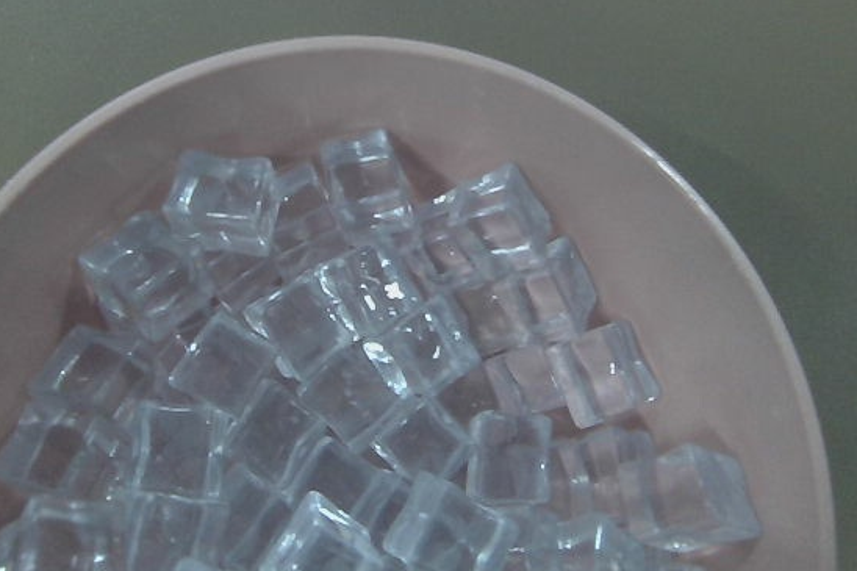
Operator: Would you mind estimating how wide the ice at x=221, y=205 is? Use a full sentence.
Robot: For the ice at x=221, y=205, the width is 2.7 cm.
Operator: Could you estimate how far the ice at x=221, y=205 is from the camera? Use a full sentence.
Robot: The depth at the ice at x=221, y=205 is 18.1 cm.
